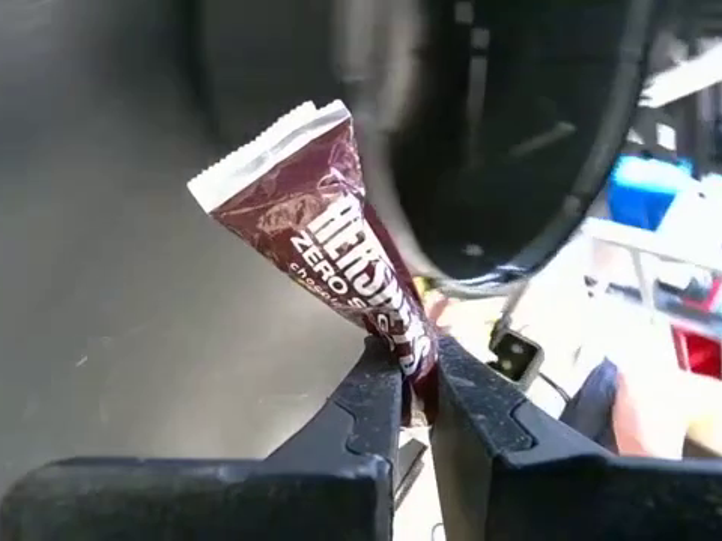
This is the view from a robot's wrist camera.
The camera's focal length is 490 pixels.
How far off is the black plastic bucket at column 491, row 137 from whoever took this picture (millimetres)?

Its depth is about 279 mm.

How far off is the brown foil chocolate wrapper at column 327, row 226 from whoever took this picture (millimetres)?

Its depth is about 85 mm.

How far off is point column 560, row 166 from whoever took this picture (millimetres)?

Its depth is about 252 mm.

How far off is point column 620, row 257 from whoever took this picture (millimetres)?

Its depth is about 2088 mm.

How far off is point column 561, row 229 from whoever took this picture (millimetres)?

Its depth is about 237 mm.

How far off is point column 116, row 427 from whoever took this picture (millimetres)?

Its depth is about 251 mm.

